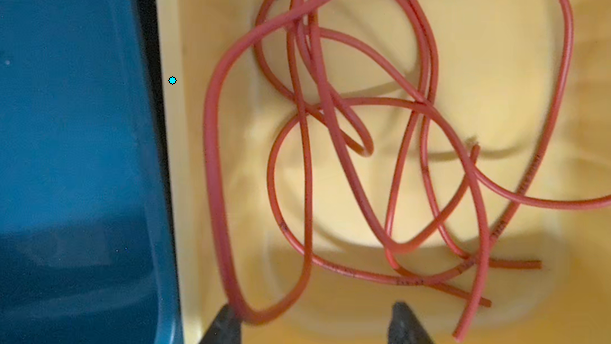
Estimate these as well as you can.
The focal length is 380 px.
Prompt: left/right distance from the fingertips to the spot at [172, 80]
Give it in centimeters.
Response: 3.7 left

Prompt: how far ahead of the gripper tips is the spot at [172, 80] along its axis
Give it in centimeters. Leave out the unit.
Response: 3.1

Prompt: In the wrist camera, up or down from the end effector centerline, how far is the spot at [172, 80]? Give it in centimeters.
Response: 5.1 up

